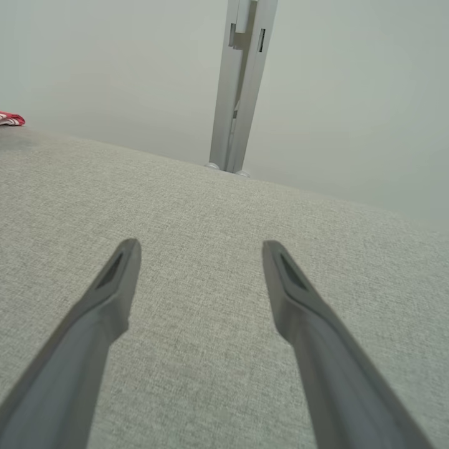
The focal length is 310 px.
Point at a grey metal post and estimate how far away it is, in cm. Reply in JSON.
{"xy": [240, 82], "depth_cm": 57.7}
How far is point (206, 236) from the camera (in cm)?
24.3
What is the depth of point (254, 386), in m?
0.151
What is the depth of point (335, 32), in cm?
48.6
